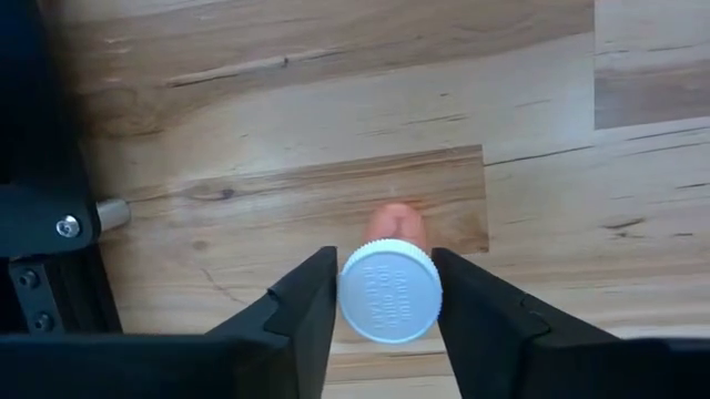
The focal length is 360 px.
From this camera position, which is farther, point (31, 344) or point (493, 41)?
point (493, 41)

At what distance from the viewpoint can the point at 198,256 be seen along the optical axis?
0.166 metres

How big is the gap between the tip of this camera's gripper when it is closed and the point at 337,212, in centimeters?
4.8

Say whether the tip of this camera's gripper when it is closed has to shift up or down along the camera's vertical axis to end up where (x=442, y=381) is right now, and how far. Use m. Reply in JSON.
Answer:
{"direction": "down", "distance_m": 0.063}

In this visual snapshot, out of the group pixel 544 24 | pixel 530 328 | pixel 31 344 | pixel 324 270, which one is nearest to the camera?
pixel 31 344

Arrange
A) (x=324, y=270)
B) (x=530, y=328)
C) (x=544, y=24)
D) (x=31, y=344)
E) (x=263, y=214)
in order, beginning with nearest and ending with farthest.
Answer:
1. (x=31, y=344)
2. (x=530, y=328)
3. (x=324, y=270)
4. (x=544, y=24)
5. (x=263, y=214)

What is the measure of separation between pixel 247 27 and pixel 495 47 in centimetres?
9.4

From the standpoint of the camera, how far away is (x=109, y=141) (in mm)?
159

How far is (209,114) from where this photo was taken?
0.491 feet

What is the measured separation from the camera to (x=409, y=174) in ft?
0.470

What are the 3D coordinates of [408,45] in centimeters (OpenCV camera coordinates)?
(1.9, -5.8, 13.3)

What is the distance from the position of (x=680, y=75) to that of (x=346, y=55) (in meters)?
0.116

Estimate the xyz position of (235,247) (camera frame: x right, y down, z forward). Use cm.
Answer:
(-5.5, 2.0, 16.2)

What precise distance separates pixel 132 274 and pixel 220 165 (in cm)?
7.5

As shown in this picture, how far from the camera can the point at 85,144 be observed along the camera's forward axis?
0.161m

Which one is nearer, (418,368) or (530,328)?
(530,328)

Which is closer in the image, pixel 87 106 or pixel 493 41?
pixel 493 41

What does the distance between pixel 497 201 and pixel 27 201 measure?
187mm

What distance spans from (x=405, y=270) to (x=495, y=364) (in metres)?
0.028

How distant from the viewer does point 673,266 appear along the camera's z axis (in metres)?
0.136

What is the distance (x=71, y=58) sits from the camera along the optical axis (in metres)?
0.152

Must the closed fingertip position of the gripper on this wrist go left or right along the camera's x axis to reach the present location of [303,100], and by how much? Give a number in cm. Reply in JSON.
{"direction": "left", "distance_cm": 3.2}

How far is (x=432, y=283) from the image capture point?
87 mm

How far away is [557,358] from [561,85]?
0.110 m

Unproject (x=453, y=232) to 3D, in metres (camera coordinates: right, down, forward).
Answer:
(0.039, 0.012, 0.146)

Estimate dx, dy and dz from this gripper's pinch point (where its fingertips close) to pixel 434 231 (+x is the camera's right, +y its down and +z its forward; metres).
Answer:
(0.021, -0.007, 0.038)

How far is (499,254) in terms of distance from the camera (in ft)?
0.477
